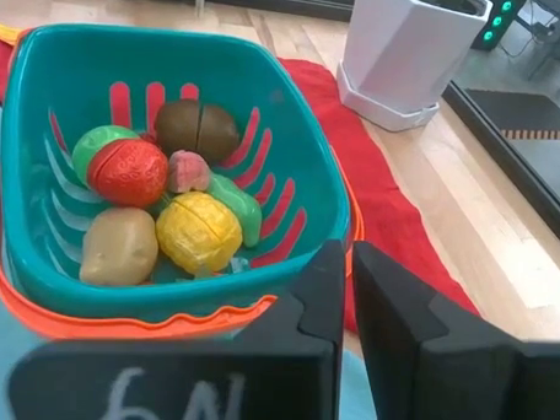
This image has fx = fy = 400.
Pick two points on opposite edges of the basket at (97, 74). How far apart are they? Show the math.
True span ≈ 16.0 cm
Edges: (1, 168), (342, 183)
Apparent span = sqrt((342 - 1)^2 + (183 - 168)^2) = 341 px
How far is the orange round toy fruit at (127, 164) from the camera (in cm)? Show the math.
True span ≈ 4.1 cm
Edges: (127, 139), (127, 205)
Apparent span = 205 - 139 = 66 px
Depth = focal length * true span / apparent span = 400 * 4.1 / 66 = 24.8 cm
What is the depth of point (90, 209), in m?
0.272
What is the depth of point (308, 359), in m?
0.034
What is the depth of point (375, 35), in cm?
40.6
